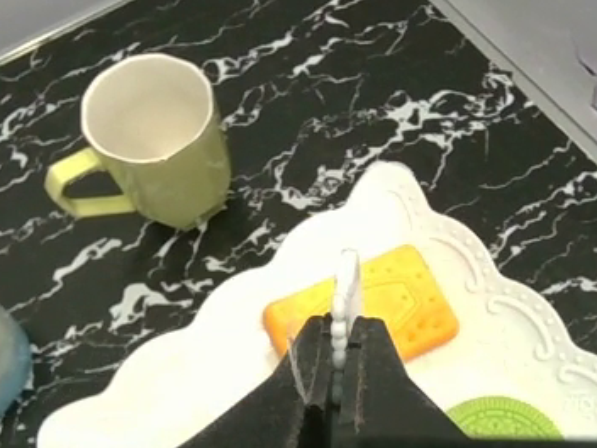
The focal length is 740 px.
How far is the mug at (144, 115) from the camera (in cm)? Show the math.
Real span ≈ 10.4 cm
Endpoints: (134, 211), (152, 54)
Span in the image = √((152 - 134)² + (211 - 54)²) = 158 px
Depth = focal length · real span / span in the image = 740 · 10.4 / 158 = 48.7 cm
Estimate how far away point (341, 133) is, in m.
0.586
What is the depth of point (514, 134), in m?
0.589
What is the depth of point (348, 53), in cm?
62.3
